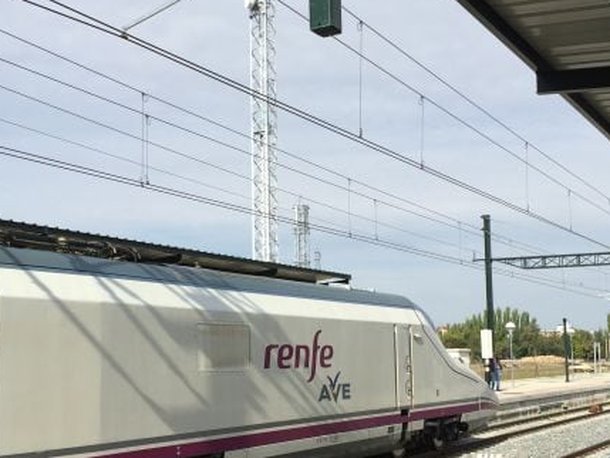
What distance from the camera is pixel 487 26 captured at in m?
10.6

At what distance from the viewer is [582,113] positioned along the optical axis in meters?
14.0

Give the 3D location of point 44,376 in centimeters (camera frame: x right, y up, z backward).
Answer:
(-257, -145, -850)

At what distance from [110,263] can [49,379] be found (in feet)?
6.15

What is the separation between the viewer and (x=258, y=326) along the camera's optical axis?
11.9 meters

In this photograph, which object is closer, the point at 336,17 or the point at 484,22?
the point at 336,17

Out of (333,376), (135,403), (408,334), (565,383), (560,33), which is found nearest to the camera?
(135,403)

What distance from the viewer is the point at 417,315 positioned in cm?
1689

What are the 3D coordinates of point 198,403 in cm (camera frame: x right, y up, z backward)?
(-131, -215, -1061)

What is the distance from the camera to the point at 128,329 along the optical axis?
9662 mm

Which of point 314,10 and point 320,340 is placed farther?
point 320,340

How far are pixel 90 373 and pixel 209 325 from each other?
2.26 meters

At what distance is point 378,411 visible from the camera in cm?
1493

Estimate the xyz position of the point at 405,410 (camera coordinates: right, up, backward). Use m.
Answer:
(1.85, -3.32, -15.83)

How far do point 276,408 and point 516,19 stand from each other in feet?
19.8

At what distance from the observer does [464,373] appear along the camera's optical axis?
60.5ft

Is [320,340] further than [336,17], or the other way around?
[320,340]

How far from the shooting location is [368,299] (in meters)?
15.4

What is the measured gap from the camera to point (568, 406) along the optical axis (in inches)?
1203

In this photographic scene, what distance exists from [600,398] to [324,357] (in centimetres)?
2527

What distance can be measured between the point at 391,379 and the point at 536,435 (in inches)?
298

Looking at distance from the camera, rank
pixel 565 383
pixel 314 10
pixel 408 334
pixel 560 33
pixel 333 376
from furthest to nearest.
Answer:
pixel 565 383 > pixel 408 334 > pixel 333 376 > pixel 560 33 > pixel 314 10

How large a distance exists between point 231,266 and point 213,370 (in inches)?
101
